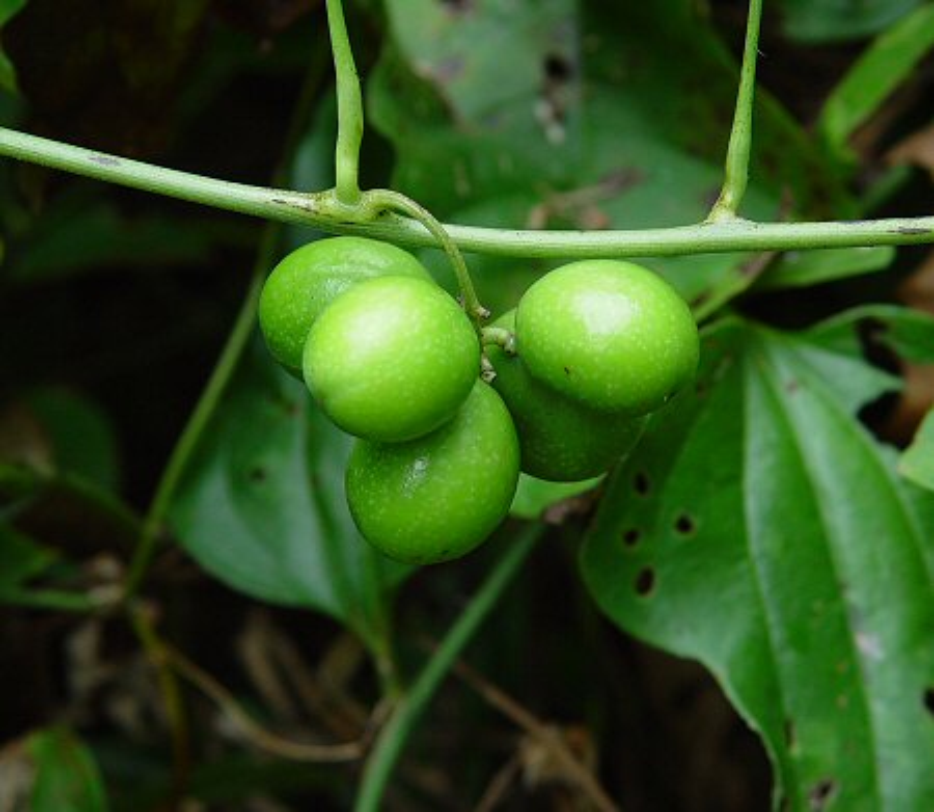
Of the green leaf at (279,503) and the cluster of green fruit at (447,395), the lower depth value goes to the cluster of green fruit.
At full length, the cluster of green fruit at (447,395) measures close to 2.2 centimetres.
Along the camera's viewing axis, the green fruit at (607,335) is 11.0 centimetres out.
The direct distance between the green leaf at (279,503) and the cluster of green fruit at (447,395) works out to 6.3 centimetres.
